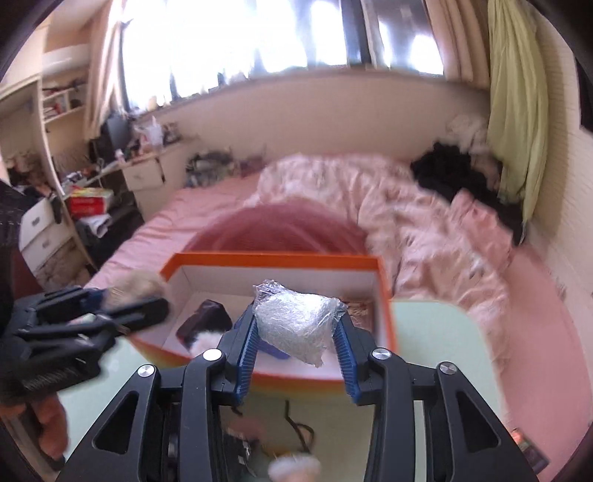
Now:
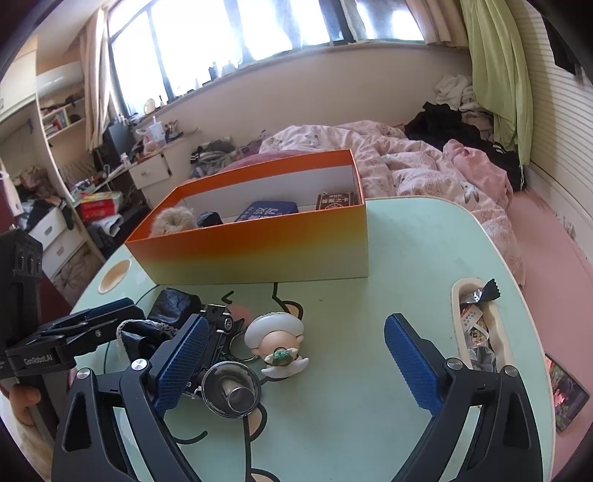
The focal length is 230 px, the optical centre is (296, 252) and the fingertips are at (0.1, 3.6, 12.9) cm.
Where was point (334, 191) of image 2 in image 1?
[351, 295]
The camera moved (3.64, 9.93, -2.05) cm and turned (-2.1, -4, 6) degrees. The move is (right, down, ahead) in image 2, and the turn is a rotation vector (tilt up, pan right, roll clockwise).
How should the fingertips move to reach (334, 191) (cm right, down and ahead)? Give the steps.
In image 1: (351, 295)
Lens distortion: small
With the camera's turn undone = (351, 295) rotated by (2.1, 4, -6) degrees = (372, 280)
Shift in y = 280 − 191 = 89 px
Pixels from centre = 280 − 252 = 28 px
Depth = (focal length × move down − pixels from centre × move ahead) / shift = (230 × 9.93 − 28 × (-2.05)) / 89 = (2283.9 − (-57.4)) / 89 = 2341.3 / 89 = 26.3 cm
Right of the camera ≈ 4.5 cm
Down from the camera ≈ -7.2 cm
From the fingertips = (right, down, depth) − fingertips = (4.5, -7.2, 26.3) − (0.1, 3.6, 12.9) = (4.4, -10.8, 13.4) cm
Between the fingers? no
